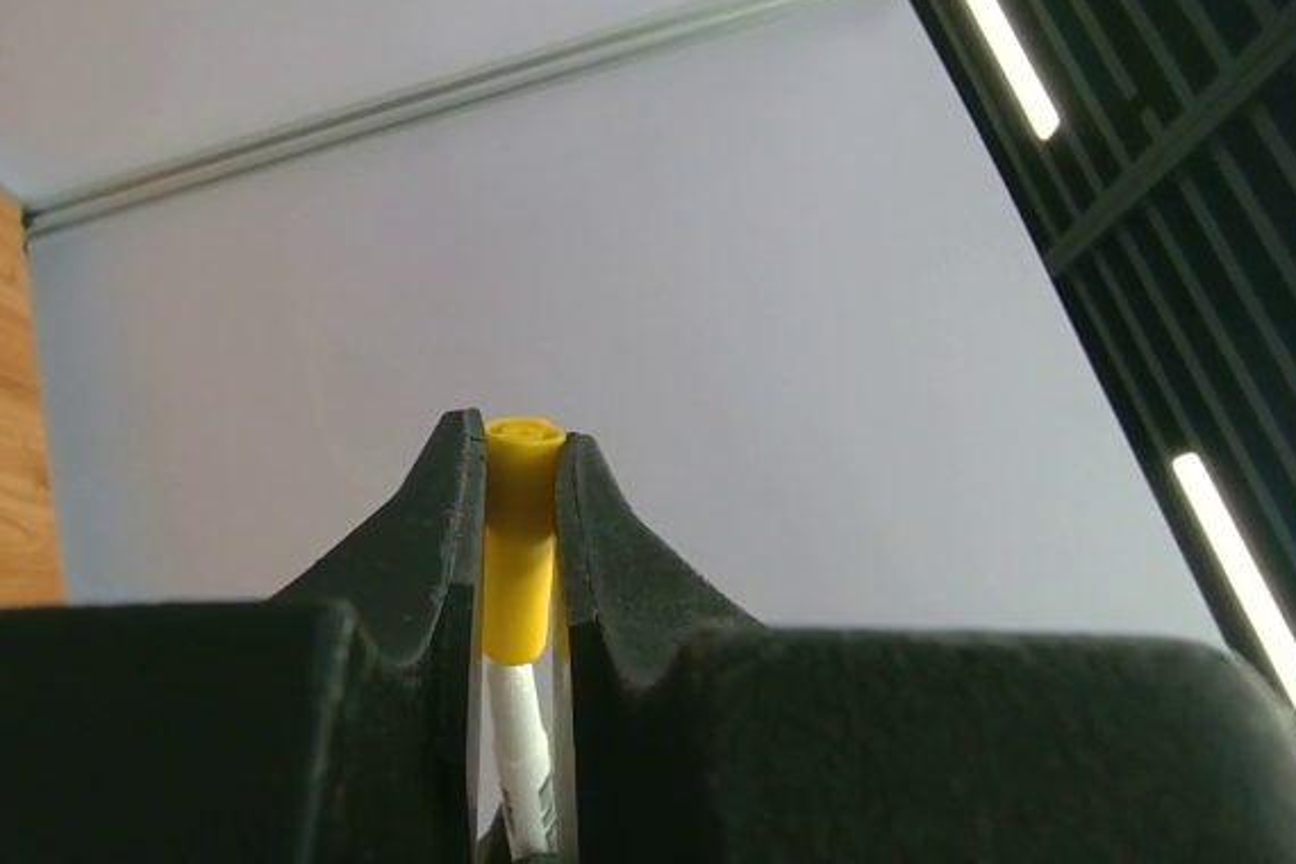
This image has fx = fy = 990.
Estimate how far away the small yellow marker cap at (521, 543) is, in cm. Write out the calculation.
Real span: about 3.4 cm
Edges: (518, 663), (526, 420)
Apparent span = sqrt((526 - 518)^2 + (663 - 420)^2) = 243 px
Depth = focal length * real span / apparent span = 990 * 3.4 / 243 = 13.9 cm
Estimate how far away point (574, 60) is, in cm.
100.9
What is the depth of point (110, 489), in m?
0.927
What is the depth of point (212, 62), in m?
0.883
